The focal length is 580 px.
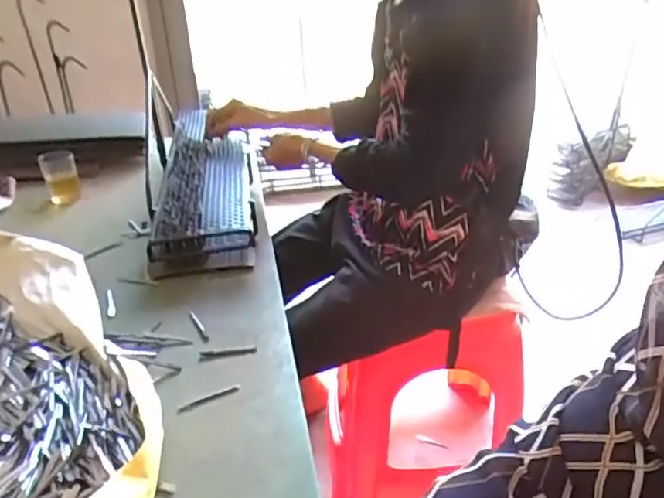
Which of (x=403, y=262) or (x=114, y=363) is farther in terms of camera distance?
(x=403, y=262)

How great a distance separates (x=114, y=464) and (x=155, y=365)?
17.3cm

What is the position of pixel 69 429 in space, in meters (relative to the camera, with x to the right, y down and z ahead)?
(-0.253, 0.174, 0.572)

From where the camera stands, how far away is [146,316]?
77.9 cm

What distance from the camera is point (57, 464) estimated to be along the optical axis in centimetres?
53.9

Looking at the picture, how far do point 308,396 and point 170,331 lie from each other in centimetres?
79.9

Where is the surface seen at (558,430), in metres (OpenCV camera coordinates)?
(0.128, 0.102, 0.319)

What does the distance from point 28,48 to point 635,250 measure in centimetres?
223.7

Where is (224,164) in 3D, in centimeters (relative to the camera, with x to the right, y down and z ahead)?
(-20.8, -16.5, 113.4)

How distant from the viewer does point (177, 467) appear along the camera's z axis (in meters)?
0.558

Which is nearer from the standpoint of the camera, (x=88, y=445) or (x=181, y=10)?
(x=88, y=445)

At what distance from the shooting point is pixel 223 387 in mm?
662

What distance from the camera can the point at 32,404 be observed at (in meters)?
0.627

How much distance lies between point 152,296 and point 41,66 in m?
1.231

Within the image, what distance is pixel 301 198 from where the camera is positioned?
2.772 meters

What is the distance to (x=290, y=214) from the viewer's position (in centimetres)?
279.1

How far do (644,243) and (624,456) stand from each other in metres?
2.335

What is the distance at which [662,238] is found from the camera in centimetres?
234.2

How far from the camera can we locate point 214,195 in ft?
3.152

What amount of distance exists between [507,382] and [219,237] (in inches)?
25.01

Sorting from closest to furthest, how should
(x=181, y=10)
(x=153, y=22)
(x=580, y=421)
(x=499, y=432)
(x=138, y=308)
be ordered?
1. (x=580, y=421)
2. (x=138, y=308)
3. (x=499, y=432)
4. (x=153, y=22)
5. (x=181, y=10)

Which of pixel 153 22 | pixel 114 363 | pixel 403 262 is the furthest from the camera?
pixel 153 22

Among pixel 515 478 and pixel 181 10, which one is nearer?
pixel 515 478
